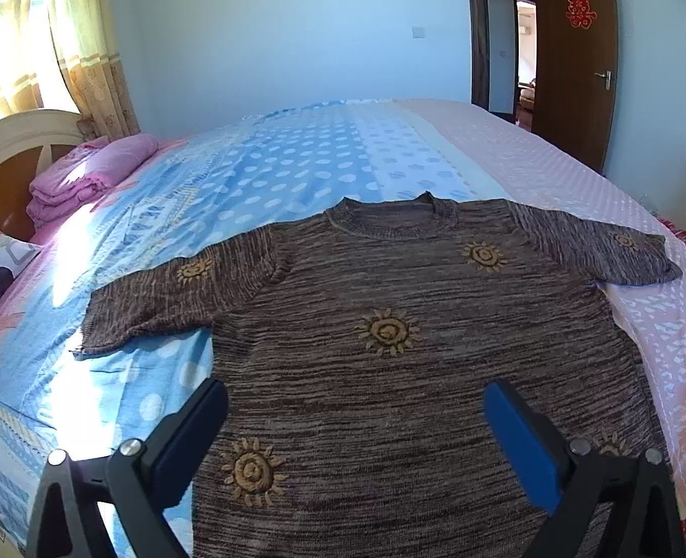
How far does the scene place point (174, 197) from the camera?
1.980 feet

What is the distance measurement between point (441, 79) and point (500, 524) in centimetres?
258.5

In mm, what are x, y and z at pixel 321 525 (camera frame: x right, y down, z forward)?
(-16, 163, 156)

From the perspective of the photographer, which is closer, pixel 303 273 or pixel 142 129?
pixel 303 273

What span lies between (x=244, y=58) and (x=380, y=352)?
2.40m

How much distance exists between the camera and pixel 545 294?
0.28 meters

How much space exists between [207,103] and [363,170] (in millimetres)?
2107

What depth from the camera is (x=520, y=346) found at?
0.772 feet

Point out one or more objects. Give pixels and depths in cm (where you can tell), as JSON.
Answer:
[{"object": "headboard", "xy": [6, 151]}, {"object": "blue dotted sheet", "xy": [262, 171], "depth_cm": 64.6}, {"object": "folded pink blanket", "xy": [89, 174]}]

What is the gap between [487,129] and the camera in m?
0.80

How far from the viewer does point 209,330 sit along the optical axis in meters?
0.30

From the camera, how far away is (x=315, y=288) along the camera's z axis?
12.77 inches

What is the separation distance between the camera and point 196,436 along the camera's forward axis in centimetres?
7.8

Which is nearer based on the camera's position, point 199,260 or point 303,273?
point 303,273

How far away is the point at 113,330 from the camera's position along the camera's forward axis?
301 millimetres

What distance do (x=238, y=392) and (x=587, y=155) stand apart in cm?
274.9

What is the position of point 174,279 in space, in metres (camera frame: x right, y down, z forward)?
(-0.230, -0.001, 0.375)

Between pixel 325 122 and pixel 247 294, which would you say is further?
pixel 325 122
